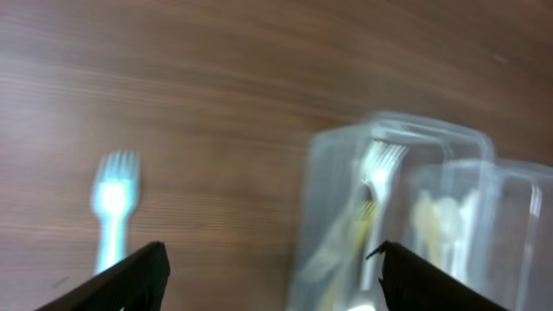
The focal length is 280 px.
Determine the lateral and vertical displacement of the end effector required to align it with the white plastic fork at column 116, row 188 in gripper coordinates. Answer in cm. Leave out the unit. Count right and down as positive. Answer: (-13.3, 5.4)
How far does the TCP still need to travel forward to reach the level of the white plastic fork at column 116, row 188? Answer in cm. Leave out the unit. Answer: 12.5
